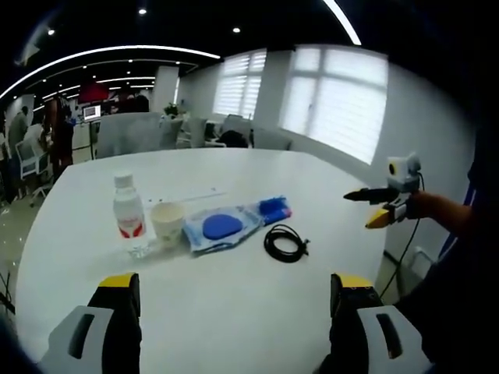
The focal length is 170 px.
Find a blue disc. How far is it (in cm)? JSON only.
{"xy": [221, 227], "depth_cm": 41.3}
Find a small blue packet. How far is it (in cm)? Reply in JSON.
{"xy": [274, 208], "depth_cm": 51.3}
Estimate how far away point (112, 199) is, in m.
0.431
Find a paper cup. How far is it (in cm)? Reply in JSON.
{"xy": [168, 223], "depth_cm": 29.2}
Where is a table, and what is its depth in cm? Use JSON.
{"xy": [234, 312], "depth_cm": 23.6}
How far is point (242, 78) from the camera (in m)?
3.405
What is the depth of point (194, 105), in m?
5.384
